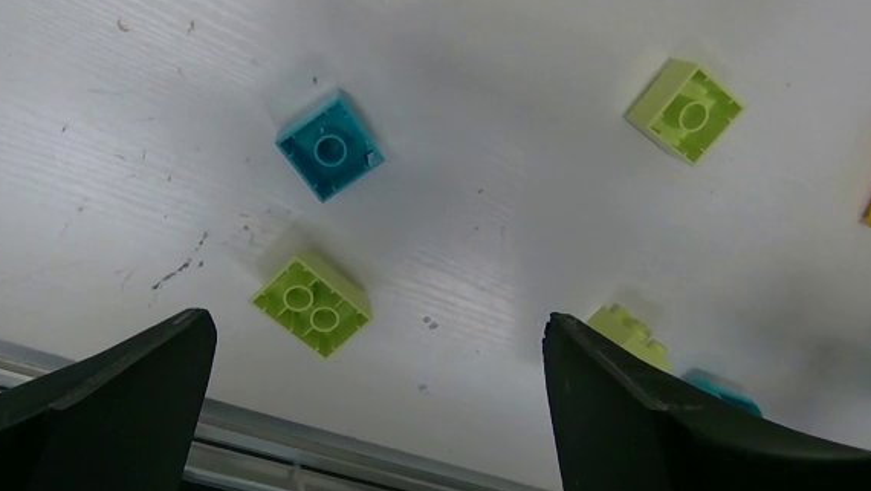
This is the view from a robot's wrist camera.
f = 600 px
Q1. narrower than 9 cm, the lime brick at column 312, row 302?
Options: Yes | No
A1. Yes

Q2. What's the distance from my viewpoint to the lime brick at column 312, row 302?
Options: 27.1 cm | 16.4 cm
A2. 27.1 cm

Q3. Tell me how far it is between the cyan brick at column 330, row 146 and the lime brick at column 312, row 302.
Options: 13.0 cm | 7.2 cm
A3. 7.2 cm

